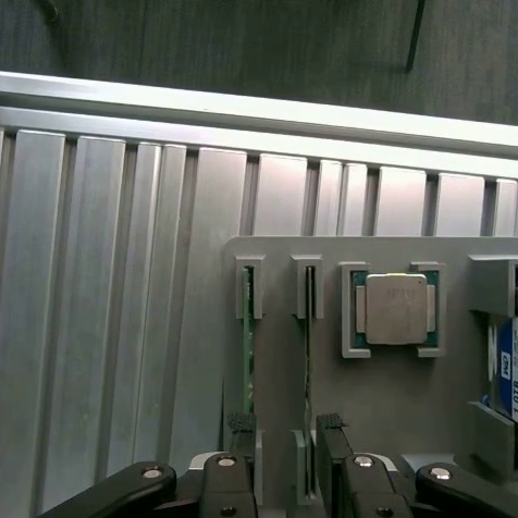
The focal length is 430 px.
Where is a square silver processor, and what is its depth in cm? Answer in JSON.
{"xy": [395, 296], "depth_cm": 26.1}
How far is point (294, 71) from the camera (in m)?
1.136
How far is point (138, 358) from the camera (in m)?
0.274
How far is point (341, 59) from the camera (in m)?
1.146
